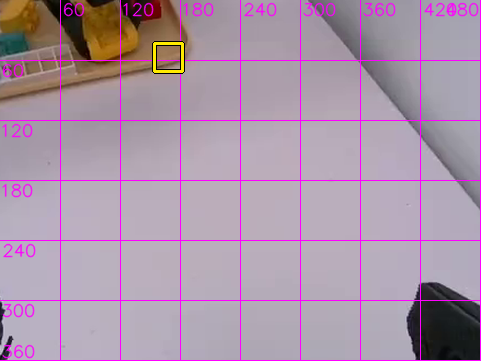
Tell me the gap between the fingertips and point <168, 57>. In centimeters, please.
39.6
